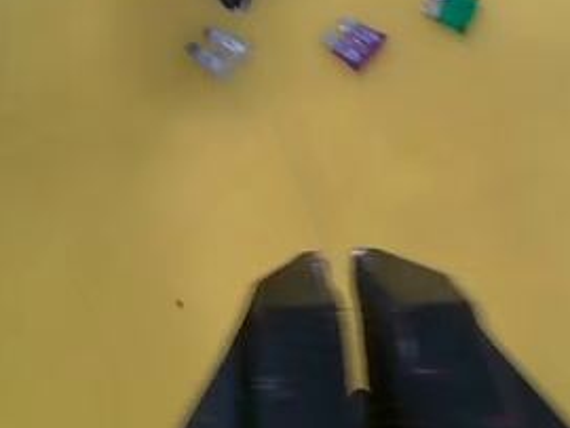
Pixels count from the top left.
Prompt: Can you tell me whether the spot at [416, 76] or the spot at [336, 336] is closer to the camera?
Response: spot at [336, 336]

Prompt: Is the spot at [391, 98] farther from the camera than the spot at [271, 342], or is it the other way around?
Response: spot at [391, 98]

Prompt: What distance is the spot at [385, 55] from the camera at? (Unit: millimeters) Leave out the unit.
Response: 291

